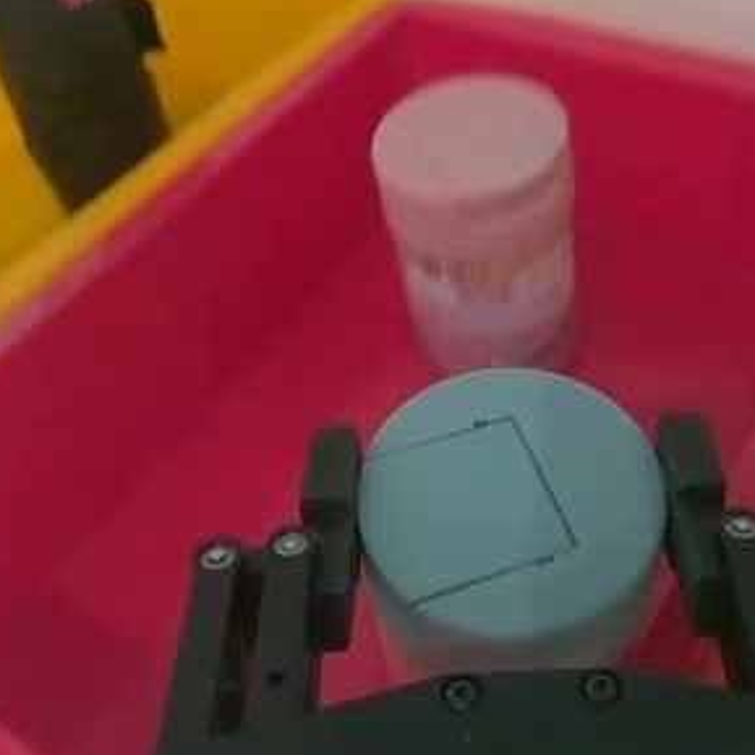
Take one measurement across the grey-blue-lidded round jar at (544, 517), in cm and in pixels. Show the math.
Actual span ≈ 4.7 cm
Edges: (362, 525), (664, 512)
Apparent span = √((664 - 362)² + (525 - 512)²) = 302 px
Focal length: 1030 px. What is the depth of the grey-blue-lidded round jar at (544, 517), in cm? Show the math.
Depth = focal length × actual span / apparent span = 1030 × 4.7 / 302 = 16.0 cm
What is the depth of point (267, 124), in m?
0.293
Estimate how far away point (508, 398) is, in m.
0.172
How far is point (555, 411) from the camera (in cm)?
17.0
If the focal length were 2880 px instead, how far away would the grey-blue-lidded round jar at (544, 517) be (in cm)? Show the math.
Depth = focal length × actual span / apparent span = 2880 × 4.7 / 302 = 44.8 cm
